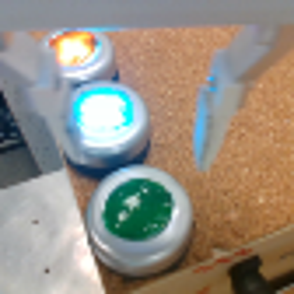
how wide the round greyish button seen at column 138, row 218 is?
approximately 6.2 cm
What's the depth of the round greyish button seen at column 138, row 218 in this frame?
approximately 22.2 cm
